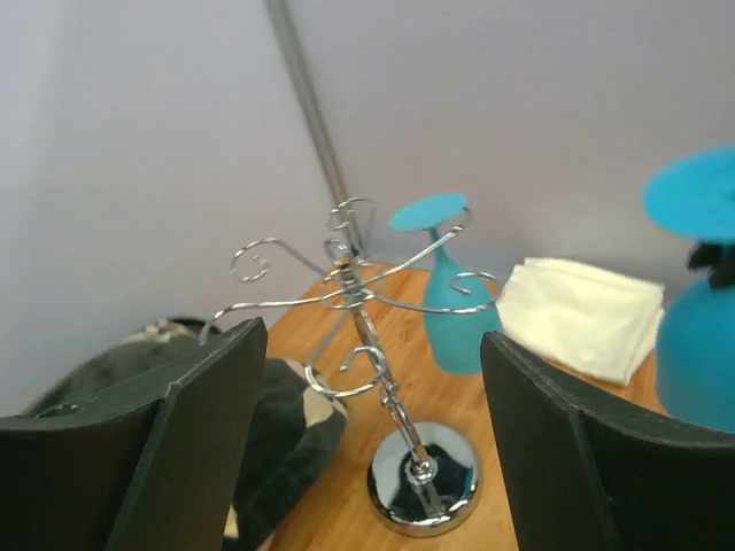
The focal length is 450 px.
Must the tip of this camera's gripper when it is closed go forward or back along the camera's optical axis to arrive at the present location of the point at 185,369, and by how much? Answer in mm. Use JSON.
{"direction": "back", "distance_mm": 51}

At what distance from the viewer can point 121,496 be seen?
6.7 cm

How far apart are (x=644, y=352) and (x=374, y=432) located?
1.294 ft

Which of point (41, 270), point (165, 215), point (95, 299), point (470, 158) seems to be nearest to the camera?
point (41, 270)

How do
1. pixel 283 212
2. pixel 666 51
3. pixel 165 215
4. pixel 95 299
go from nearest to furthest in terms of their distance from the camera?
pixel 666 51
pixel 95 299
pixel 165 215
pixel 283 212

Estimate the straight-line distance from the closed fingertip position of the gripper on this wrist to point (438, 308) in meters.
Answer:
0.30

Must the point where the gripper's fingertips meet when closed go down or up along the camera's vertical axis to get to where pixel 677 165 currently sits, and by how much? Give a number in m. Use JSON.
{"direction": "up", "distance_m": 0.079}

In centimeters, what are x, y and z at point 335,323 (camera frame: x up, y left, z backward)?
(-8.3, 7.3, -85.4)

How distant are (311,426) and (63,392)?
27.4cm

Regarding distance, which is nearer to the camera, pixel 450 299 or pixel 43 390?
pixel 450 299

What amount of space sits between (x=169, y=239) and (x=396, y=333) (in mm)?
408

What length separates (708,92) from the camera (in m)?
0.54

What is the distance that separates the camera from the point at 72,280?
1.995 feet

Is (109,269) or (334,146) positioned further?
(334,146)

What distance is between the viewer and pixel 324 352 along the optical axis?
0.80 metres

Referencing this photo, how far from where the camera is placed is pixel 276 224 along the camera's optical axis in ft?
2.90

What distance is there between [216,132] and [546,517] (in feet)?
2.55

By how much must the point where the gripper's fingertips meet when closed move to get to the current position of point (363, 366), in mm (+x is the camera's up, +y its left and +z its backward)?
(-127, 18, -602)

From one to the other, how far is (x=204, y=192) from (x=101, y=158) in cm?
16.6

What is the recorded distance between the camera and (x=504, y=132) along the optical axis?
0.71 m

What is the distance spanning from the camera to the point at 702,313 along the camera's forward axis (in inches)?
9.77

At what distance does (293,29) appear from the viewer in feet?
2.64

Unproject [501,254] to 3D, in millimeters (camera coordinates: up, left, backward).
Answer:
(49, -245, -870)

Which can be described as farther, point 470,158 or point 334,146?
point 334,146

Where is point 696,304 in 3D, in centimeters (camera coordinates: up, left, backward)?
(-1.4, -18.4, -25.3)

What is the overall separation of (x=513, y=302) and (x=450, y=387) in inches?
7.23

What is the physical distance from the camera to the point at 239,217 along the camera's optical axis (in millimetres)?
813
